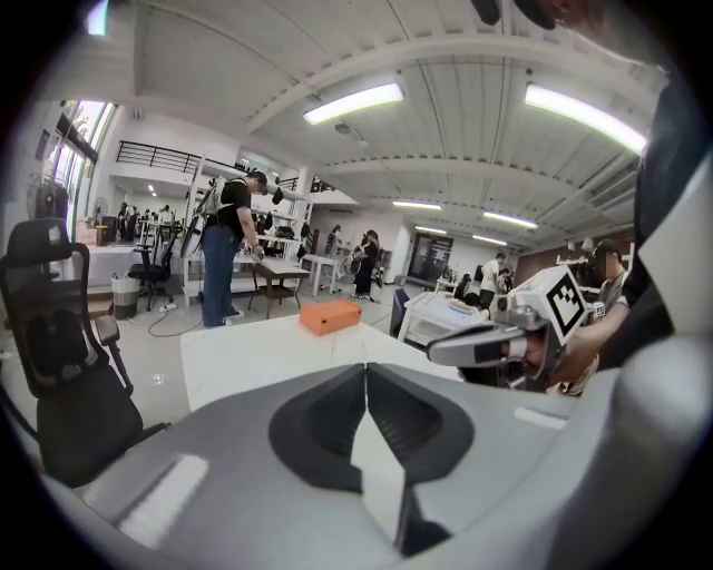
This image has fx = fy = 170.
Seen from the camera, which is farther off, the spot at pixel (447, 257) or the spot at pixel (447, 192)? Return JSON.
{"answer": "spot at pixel (447, 257)"}
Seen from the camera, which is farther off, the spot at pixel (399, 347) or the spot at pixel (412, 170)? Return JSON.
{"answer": "spot at pixel (412, 170)"}
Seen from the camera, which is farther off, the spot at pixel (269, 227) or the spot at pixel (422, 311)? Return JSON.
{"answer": "spot at pixel (269, 227)"}
